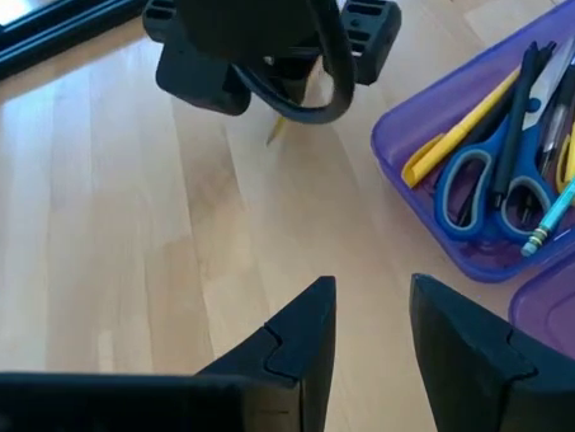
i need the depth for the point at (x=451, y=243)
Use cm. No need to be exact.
26 centimetres

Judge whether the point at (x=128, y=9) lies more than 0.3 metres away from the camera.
yes

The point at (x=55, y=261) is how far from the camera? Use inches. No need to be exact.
15 inches

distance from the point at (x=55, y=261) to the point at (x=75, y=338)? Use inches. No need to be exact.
3 inches

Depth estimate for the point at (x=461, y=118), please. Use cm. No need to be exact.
31 centimetres

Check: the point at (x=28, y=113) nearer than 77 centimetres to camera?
yes

